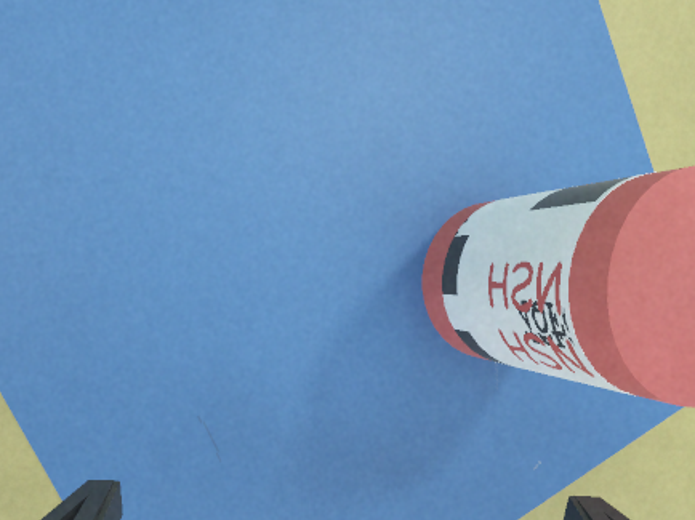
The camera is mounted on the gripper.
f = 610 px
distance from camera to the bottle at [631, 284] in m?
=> 0.151 metres.
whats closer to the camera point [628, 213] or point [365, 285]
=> Point [628, 213].
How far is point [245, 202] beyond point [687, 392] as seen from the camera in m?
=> 0.057 metres.
